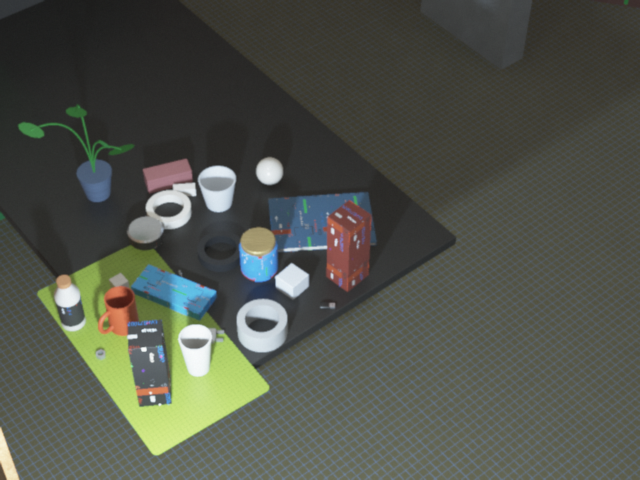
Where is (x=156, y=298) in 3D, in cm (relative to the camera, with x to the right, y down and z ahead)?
(-36.9, 13.2, 264.4)

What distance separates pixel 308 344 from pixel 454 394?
0.45 meters

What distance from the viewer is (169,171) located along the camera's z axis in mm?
2884

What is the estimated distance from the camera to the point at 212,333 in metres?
2.58

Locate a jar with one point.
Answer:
(258, 254)

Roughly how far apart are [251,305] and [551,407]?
1.13 metres

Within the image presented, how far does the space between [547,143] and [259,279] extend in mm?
1697

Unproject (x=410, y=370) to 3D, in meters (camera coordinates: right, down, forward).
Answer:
(0.263, 0.379, 3.403)

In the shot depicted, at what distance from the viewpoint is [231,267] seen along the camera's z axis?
107.22 inches

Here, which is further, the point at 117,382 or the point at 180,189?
the point at 180,189

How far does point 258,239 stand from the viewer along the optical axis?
8.713ft

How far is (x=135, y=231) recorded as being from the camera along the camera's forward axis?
2759 millimetres

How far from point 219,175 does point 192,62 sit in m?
0.51

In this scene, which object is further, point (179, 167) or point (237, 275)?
point (179, 167)

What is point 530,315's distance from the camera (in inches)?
139.41

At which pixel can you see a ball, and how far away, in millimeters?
[269,171], 2867 millimeters

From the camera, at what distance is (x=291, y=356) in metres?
3.44

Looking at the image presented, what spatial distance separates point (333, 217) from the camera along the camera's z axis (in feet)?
8.40

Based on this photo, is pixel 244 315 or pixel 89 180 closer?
pixel 244 315
